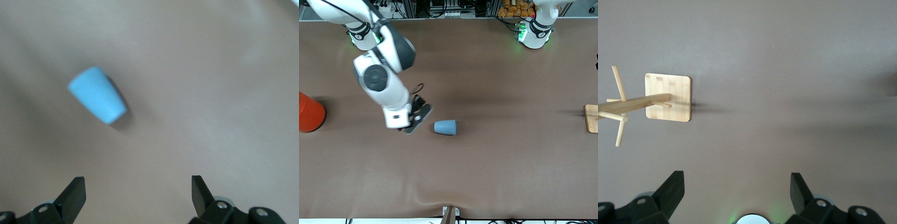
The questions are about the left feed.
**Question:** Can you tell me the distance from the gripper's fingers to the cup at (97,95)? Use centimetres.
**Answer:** 22.7

